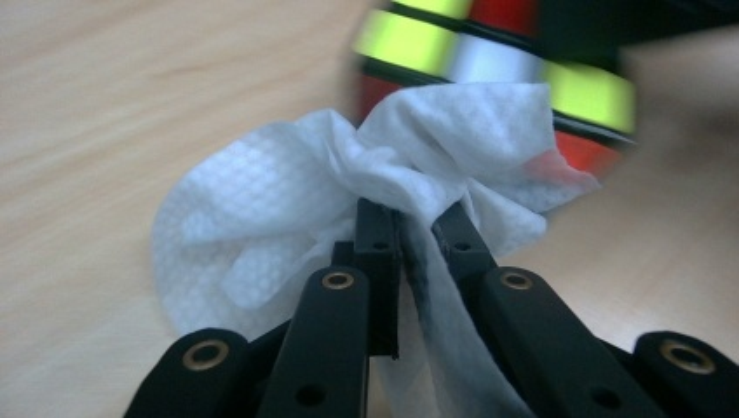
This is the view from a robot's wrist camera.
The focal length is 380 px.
Tell me the distance from the viewpoint to pixel (67, 249).
[a] 18 cm
[b] 11 cm
b
which is nearer, pixel (112, 32) or the white wet wipe at (288, 216)
[a] the white wet wipe at (288, 216)
[b] pixel (112, 32)
a
Based on this photo, what's the distance between pixel (272, 164) and pixel (396, 350)?
[a] 4 cm
[b] 5 cm
b
Is pixel (713, 47) out past 40 cm from the camera?
[a] Yes
[b] No
b
From the camera's point of view, is pixel (260, 20) or pixel (396, 350) farther away?
[a] pixel (260, 20)
[b] pixel (396, 350)
a
Checking: how far is pixel (441, 157) from my camera right now?
[a] 15 cm
[b] 5 cm
[c] 9 cm
c
